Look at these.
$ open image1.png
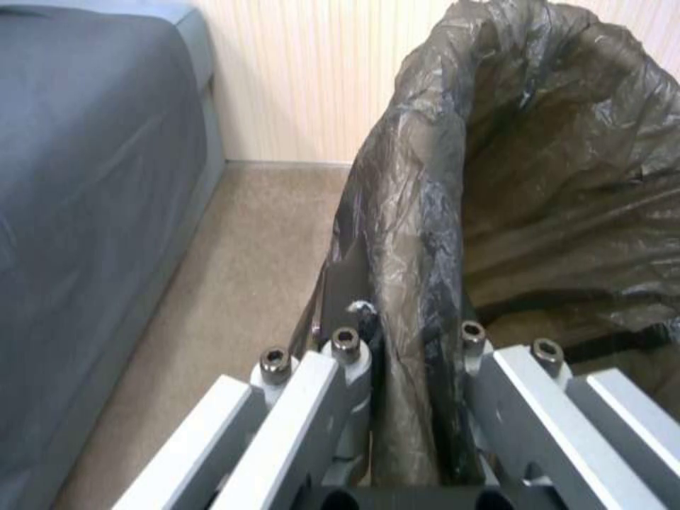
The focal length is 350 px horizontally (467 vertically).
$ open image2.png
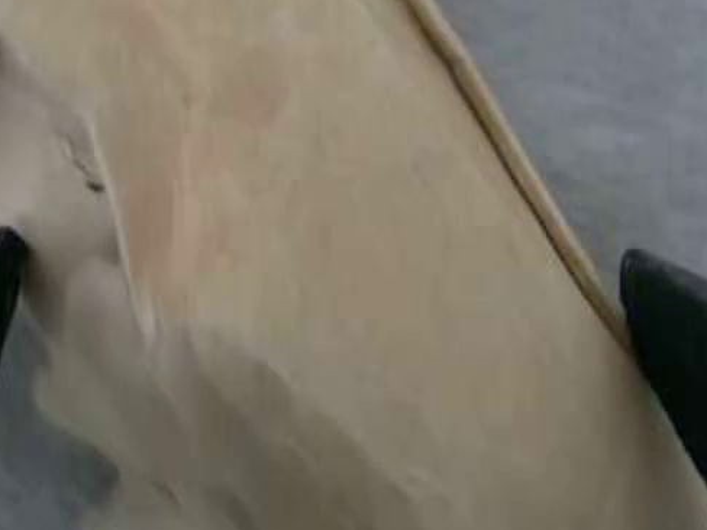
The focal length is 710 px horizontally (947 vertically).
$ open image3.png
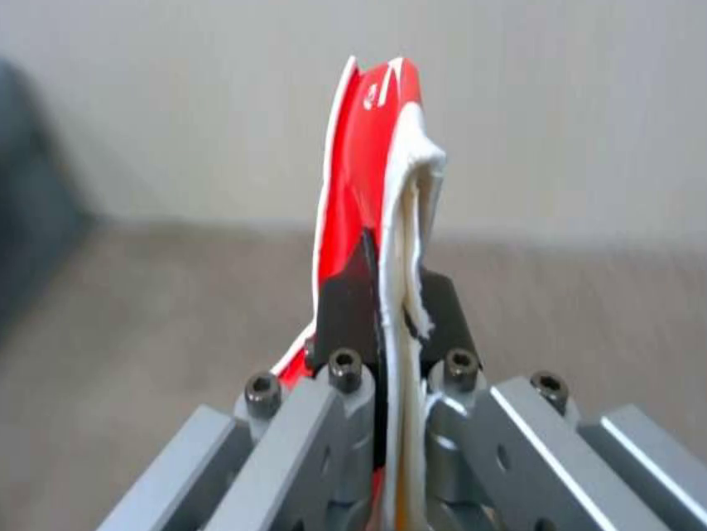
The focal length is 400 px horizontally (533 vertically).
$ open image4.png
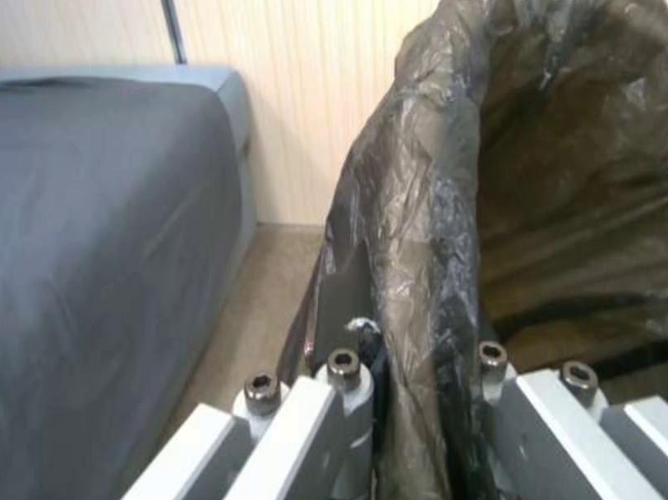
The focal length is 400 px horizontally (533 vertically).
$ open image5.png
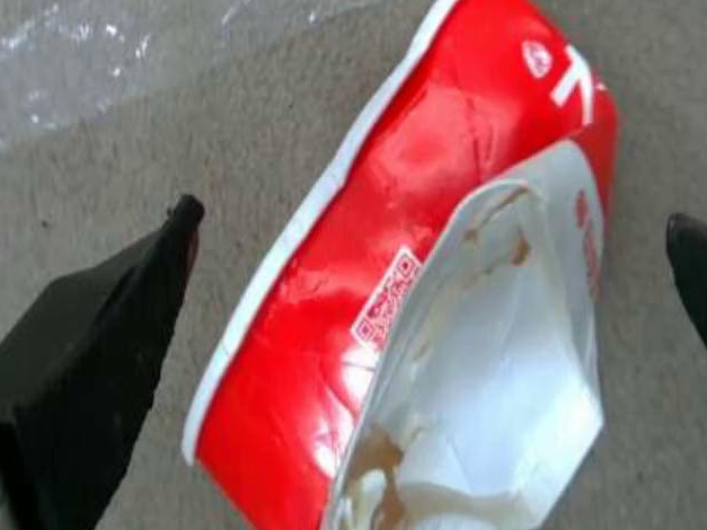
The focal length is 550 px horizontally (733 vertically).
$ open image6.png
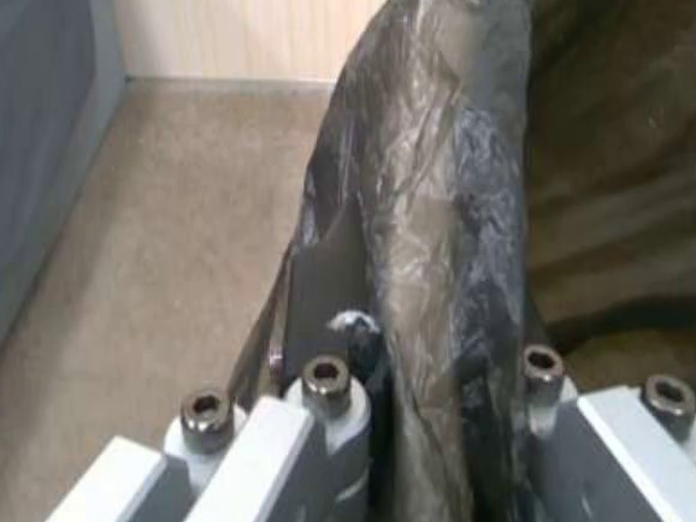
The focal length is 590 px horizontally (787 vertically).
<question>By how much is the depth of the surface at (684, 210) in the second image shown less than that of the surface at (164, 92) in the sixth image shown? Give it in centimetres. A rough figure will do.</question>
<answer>69</answer>
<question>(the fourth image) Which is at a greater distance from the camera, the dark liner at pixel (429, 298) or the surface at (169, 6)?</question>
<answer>surface at (169, 6)</answer>
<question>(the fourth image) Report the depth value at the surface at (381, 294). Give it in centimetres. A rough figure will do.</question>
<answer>12</answer>
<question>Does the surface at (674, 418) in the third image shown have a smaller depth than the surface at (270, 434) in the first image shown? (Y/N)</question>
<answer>N</answer>
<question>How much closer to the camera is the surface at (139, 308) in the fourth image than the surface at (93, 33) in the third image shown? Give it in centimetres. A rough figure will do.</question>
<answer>17</answer>
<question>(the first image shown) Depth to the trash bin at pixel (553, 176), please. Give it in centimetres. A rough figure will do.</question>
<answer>20</answer>
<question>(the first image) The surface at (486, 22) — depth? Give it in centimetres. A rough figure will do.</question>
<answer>14</answer>
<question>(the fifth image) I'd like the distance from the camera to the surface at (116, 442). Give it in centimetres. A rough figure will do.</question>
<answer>9</answer>
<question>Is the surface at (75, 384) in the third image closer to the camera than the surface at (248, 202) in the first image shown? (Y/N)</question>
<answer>Y</answer>
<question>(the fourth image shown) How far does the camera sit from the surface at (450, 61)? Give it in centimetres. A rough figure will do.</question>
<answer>14</answer>
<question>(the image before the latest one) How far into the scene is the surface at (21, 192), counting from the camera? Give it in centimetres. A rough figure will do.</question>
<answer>23</answer>
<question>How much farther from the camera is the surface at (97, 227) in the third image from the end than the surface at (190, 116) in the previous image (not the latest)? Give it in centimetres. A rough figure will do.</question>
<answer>22</answer>
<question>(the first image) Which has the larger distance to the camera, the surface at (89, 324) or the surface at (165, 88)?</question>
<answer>surface at (165, 88)</answer>
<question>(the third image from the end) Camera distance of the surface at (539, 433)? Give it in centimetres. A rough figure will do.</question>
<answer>8</answer>
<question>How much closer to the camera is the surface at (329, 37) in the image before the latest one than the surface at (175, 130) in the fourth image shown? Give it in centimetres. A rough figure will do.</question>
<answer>39</answer>
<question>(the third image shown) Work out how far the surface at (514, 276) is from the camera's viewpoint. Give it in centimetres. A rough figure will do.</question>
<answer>61</answer>
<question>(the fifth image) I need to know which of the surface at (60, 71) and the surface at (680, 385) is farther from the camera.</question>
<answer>surface at (60, 71)</answer>
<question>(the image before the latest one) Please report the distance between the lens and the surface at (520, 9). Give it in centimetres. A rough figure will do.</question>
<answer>15</answer>
